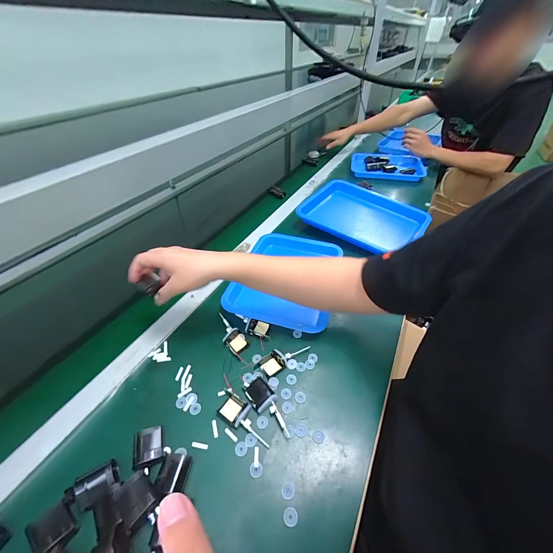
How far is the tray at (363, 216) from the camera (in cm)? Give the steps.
Endpoints: (308, 198), (417, 239)
Actual size ≈ 35.0 cm
Size in the image = √((417 − 308)² + (239 − 198)²) = 116 px
Focal length ≈ 250 px
Distance from the camera = focal length × actual size ÷ size in the image = 250 × 35.0 ÷ 116 = 75.4 cm
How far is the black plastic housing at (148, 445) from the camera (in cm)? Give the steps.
Endpoints: (149, 427), (149, 467)
Actual size ≈ 5.6 cm
Size in the image = 467 − 427 = 40 px
Distance from the camera = focal length × actual size ÷ size in the image = 250 × 5.6 ÷ 40 = 35.0 cm
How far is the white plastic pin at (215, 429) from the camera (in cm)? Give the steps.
Endpoints: (213, 419), (216, 438)
Actual size ≈ 2.8 cm
Size in the image = √((216 − 213)² + (438 − 419)²) = 19 px
Distance from the camera = focal length × actual size ÷ size in the image = 250 × 2.8 ÷ 19 = 36.8 cm
